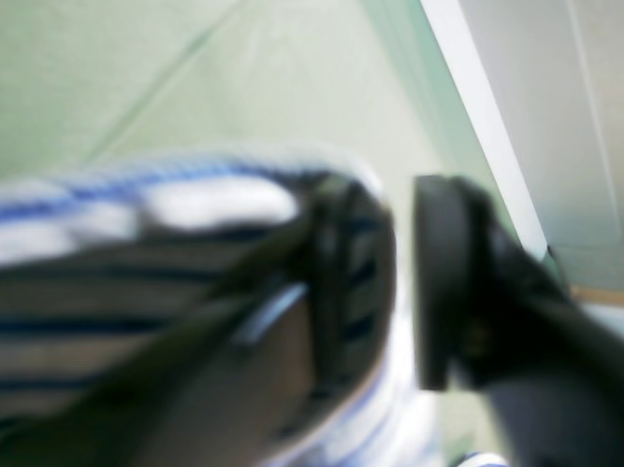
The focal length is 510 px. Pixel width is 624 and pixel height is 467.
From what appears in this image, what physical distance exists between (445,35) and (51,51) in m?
0.332

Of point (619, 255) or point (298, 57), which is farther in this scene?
point (619, 255)

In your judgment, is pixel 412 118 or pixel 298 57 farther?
pixel 412 118

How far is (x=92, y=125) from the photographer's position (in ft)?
0.810

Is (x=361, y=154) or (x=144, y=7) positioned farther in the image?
(x=361, y=154)

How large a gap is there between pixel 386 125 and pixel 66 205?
0.245m

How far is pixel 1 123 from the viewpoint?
8.81 inches

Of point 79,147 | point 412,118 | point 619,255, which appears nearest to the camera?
point 79,147

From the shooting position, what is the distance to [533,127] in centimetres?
52.6

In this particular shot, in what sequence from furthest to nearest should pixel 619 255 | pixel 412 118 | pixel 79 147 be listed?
pixel 619 255, pixel 412 118, pixel 79 147

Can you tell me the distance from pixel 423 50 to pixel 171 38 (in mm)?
236

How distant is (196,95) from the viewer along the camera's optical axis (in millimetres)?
283

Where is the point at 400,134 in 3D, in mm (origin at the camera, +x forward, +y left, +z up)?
(409, -73, 80)

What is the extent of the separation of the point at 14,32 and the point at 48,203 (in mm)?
72

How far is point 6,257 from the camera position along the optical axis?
0.207 m

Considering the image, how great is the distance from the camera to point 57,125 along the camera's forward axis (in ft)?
0.780

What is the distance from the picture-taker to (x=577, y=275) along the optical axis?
2.259 feet

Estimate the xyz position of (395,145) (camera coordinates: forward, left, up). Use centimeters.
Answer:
(40.3, -6.8, 7.1)

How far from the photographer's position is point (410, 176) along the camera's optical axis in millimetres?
415

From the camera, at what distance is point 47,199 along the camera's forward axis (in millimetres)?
220

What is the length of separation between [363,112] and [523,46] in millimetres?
203

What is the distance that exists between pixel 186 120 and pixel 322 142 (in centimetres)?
9.9

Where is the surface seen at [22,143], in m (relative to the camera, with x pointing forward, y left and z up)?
(0.229, 0.117, 0.037)
